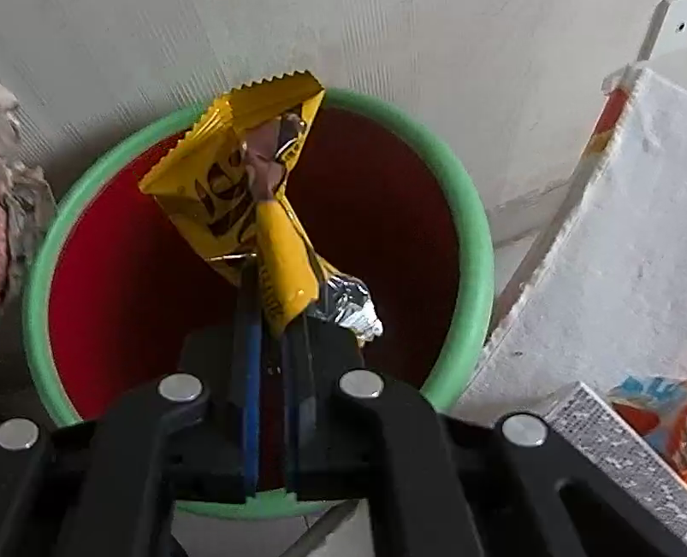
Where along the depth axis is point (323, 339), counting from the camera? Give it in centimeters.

10

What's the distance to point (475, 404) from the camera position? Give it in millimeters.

242

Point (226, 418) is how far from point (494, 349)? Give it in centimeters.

19

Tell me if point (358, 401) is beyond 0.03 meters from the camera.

Yes.

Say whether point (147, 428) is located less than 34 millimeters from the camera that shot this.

No.

